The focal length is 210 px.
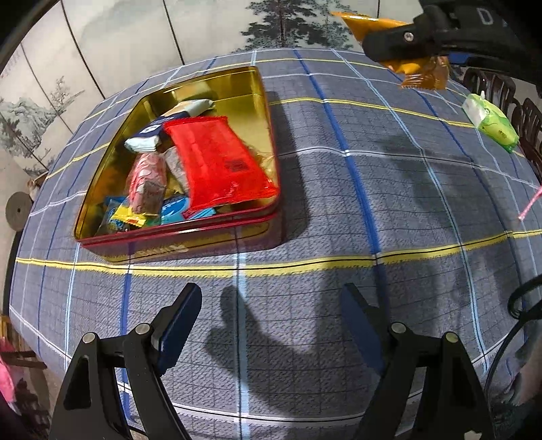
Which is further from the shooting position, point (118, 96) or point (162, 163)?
point (118, 96)

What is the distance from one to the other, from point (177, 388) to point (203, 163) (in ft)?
0.529

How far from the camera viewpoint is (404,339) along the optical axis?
0.199 feet

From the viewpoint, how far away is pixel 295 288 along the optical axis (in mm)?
136

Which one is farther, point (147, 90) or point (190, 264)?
point (147, 90)

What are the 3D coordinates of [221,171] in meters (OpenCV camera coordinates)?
(-0.032, -0.038, 0.129)

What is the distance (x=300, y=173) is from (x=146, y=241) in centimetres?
13.6

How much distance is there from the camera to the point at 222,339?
0.125 metres

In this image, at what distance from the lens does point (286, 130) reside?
0.689ft

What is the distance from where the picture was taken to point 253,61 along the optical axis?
0.346m

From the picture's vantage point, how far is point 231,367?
0.379 feet

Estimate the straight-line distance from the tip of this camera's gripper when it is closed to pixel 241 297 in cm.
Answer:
2.4

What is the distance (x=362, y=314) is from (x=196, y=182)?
0.116 meters

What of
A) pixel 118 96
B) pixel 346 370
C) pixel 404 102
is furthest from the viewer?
pixel 118 96

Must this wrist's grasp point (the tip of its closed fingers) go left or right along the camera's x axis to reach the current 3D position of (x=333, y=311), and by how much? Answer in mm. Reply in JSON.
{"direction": "right", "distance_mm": 41}

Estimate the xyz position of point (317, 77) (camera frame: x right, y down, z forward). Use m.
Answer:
(0.081, -0.261, 0.279)

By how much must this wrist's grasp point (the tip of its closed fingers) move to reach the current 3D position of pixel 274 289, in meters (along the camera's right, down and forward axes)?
(0.003, 0.006, 0.007)

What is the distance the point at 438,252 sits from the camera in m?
0.134

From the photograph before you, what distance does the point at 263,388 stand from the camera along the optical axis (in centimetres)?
10.7

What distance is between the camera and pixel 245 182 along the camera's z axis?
0.430 ft

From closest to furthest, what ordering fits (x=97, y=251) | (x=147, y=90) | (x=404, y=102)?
(x=97, y=251), (x=404, y=102), (x=147, y=90)

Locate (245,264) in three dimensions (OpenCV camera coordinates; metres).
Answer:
(-0.018, 0.025, 0.148)

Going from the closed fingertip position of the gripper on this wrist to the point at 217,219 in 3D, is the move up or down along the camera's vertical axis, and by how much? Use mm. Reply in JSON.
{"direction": "up", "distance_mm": 41}

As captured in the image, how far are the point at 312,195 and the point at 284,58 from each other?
38.8cm

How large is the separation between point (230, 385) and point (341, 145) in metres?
0.231

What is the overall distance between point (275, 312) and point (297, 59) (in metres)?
0.474

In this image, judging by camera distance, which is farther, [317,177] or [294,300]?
[317,177]
